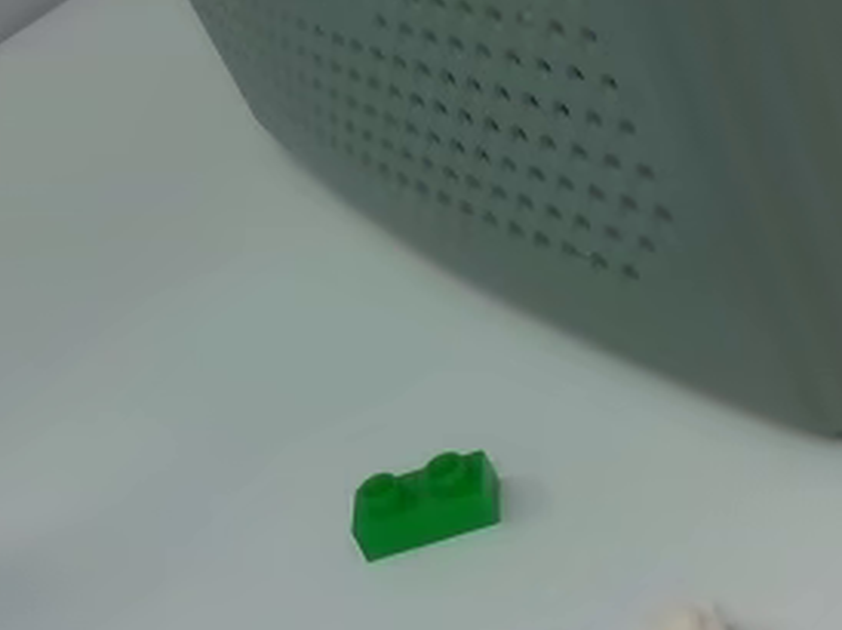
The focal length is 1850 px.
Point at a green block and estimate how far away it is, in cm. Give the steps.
Position in the image: (450, 499)
Opposite edges: (354, 524), (495, 481)
Span in pixels = sqrt((495 - 354)^2 + (524 - 481)^2) = 147 px
Real span: about 3.3 cm
Distance from the camera = focal length * real span / span in pixels = 1850 * 3.3 / 147 = 41.5 cm
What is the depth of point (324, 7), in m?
0.444
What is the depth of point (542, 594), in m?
0.381
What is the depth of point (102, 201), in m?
0.641
